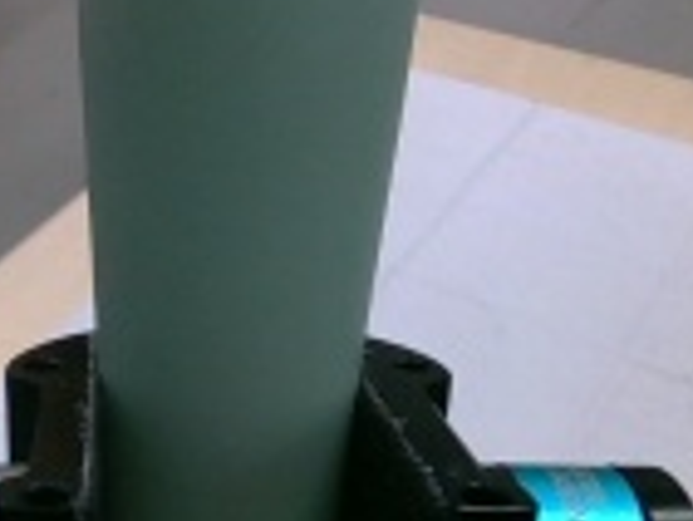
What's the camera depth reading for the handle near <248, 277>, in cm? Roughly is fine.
8 centimeters.

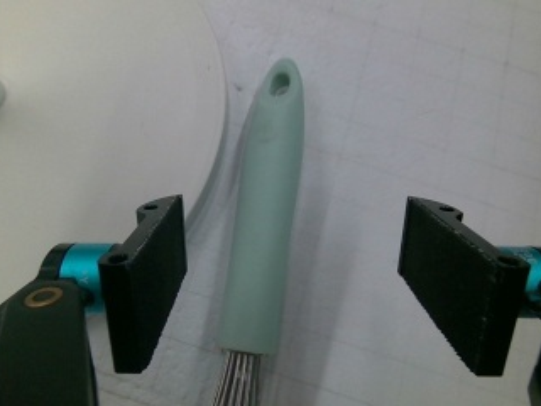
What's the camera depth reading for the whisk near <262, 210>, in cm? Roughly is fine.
14 centimeters.

